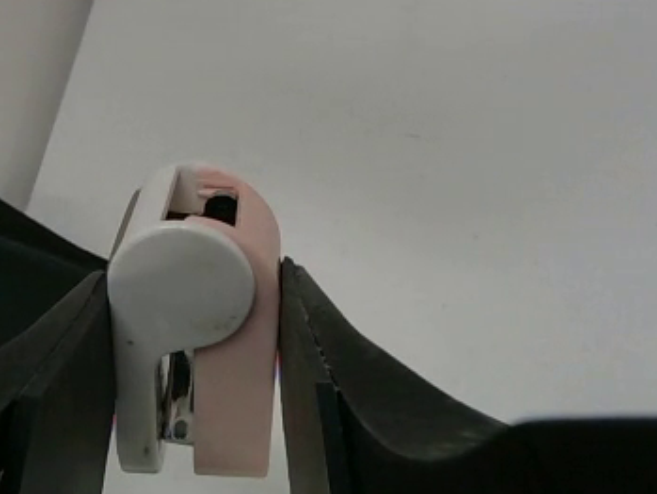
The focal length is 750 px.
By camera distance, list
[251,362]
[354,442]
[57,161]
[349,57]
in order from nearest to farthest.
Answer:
[354,442], [251,362], [349,57], [57,161]

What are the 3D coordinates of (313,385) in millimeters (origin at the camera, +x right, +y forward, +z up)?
(-2, 89, -16)

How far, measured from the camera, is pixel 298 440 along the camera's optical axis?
4.23 inches

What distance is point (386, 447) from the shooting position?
6.4cm

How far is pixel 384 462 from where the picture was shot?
2.17 inches

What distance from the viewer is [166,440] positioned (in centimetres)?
15.1

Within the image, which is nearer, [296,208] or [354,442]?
[354,442]

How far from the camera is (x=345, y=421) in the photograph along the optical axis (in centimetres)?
7.8

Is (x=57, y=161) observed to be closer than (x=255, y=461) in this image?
No

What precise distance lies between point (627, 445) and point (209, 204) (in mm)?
112

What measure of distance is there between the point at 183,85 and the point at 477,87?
0.859 feet

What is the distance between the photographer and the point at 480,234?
0.456 metres

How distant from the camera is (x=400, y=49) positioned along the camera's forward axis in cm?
51.5

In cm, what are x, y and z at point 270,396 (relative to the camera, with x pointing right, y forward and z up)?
(-1.2, 14.9, -2.9)

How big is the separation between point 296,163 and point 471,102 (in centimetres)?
13.1

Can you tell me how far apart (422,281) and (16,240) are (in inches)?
12.56

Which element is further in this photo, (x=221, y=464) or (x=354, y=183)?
(x=354, y=183)

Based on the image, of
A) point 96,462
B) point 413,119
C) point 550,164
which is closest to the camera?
point 96,462

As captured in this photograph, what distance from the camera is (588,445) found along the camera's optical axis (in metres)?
0.035

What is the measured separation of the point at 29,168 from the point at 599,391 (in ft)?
1.871

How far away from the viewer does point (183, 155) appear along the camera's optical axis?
601 mm

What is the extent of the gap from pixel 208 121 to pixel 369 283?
8.15 inches

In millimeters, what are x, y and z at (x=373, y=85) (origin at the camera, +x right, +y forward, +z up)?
(31, 519, 112)
